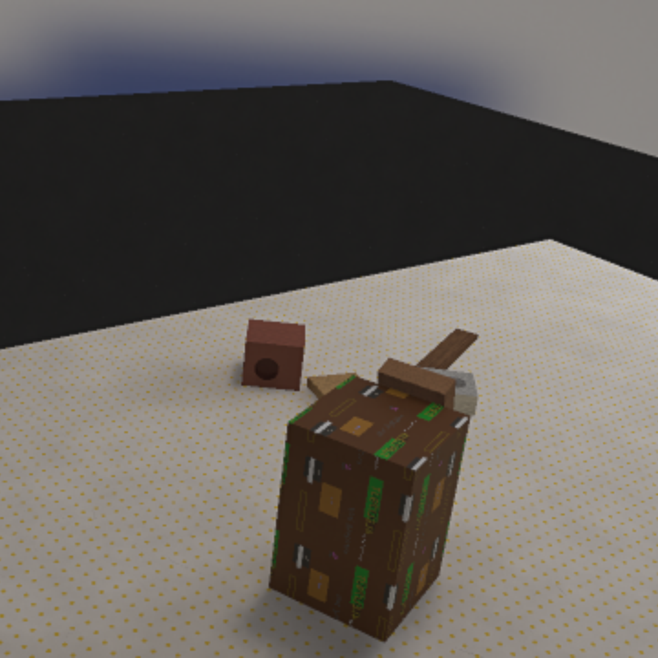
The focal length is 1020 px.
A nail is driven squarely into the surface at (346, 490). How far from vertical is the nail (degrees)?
90 deg

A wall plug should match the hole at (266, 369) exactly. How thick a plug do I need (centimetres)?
2.6 cm

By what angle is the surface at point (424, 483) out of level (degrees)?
90 deg

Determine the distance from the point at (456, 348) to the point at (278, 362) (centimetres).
25.1 cm

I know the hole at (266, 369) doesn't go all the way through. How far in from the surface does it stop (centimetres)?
1.4 cm

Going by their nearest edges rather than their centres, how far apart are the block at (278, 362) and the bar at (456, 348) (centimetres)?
13.0 cm

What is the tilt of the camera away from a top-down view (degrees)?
67 deg

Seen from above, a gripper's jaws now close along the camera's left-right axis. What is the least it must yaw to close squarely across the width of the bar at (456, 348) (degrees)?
23 deg

